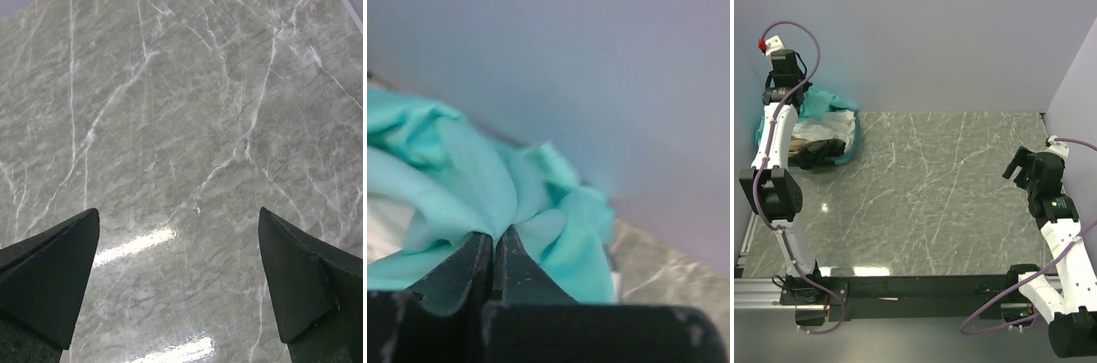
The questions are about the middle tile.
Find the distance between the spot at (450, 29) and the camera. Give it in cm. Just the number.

32.8

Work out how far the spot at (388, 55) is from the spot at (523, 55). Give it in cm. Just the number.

17.6

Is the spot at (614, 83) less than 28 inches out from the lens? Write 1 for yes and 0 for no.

1

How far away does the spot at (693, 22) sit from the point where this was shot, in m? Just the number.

0.237

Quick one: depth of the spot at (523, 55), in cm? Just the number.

32.1

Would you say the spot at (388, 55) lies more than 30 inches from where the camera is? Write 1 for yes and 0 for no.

0

